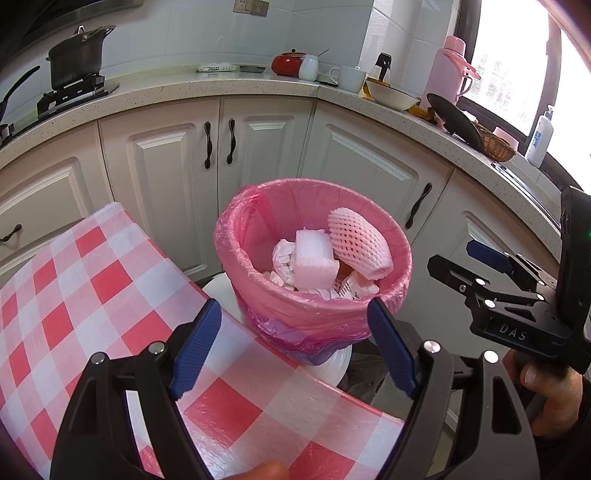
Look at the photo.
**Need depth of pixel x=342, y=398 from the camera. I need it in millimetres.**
195 mm

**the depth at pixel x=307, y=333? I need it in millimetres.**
233 mm

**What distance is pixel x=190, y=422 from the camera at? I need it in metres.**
0.15 m

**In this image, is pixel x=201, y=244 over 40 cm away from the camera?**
yes

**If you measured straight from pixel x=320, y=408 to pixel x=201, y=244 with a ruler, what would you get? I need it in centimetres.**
66 cm

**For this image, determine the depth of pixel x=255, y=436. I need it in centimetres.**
15 cm

